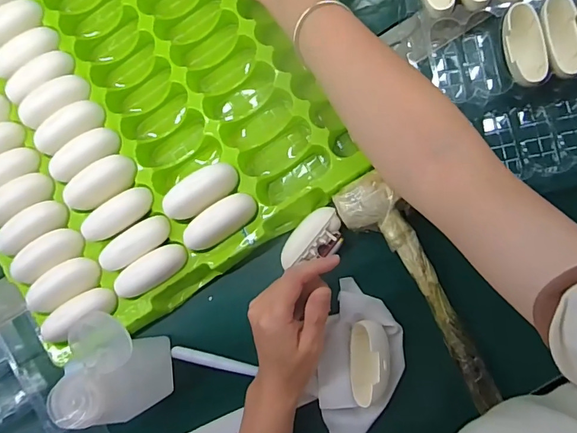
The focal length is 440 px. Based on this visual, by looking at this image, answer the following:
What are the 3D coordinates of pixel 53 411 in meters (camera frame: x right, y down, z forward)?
(-0.163, 0.136, 0.320)

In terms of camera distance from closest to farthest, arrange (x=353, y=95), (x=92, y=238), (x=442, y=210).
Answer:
(x=442, y=210) → (x=353, y=95) → (x=92, y=238)

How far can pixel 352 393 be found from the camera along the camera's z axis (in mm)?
367

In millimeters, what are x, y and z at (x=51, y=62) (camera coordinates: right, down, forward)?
(-219, -143, 427)

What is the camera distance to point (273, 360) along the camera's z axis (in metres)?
0.341

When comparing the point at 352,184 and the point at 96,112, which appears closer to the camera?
the point at 352,184

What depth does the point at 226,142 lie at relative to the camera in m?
0.406

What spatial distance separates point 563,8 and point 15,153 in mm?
499

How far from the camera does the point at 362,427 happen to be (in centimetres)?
37.6

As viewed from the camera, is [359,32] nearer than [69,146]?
Yes

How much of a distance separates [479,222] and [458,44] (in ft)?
0.631

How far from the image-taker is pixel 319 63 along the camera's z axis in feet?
1.187

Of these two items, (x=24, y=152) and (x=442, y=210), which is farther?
(x=24, y=152)

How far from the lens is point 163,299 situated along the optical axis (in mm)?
402

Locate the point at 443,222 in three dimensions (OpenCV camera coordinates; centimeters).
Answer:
(10.9, 0.4, 29.7)

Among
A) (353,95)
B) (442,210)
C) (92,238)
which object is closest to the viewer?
(442,210)

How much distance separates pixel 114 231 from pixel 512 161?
36.0 cm

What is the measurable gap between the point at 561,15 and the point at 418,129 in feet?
0.593

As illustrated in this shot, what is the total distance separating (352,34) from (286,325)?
234 millimetres

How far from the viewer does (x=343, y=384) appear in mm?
371

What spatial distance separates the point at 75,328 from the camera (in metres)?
0.324

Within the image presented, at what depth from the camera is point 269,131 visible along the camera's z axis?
16.46 inches

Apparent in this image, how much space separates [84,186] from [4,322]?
0.522 ft
